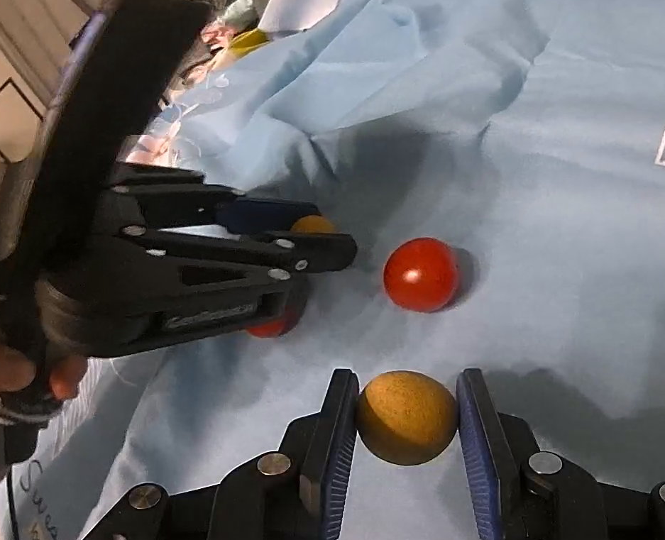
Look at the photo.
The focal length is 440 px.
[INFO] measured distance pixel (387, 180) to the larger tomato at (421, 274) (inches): 3
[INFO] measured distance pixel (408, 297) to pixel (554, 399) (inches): 3
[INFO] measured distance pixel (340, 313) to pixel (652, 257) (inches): 6
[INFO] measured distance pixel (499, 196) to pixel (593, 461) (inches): 5
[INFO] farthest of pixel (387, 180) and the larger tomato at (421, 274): pixel (387, 180)
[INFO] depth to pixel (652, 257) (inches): 5
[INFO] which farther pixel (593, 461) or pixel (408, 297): pixel (408, 297)
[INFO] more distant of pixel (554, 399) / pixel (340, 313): pixel (340, 313)
